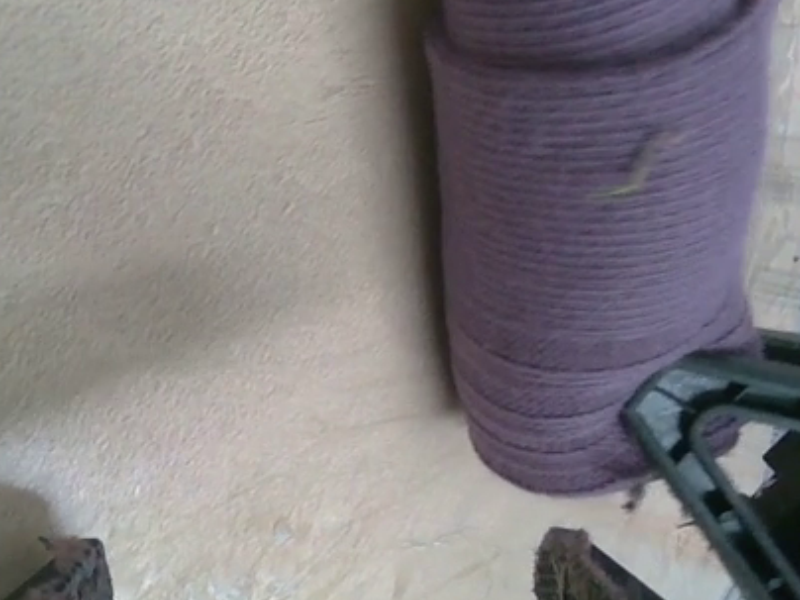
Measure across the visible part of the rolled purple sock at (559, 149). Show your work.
True span ≈ 5.0 cm
Edge pixels: (436, 133), (758, 175)
Span in the image = √((758 - 436)² + (175 - 133)²) = 325 px
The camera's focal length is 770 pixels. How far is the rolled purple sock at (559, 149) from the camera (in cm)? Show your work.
Depth = focal length · true span / span in the image = 770 · 5.0 / 325 = 11.8 cm
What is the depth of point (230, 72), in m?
0.10
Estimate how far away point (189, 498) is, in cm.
11.3
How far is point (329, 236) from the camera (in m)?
0.12
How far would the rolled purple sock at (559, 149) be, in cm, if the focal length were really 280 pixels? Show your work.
Depth = focal length · true span / span in the image = 280 · 5.0 / 325 = 4.3 cm
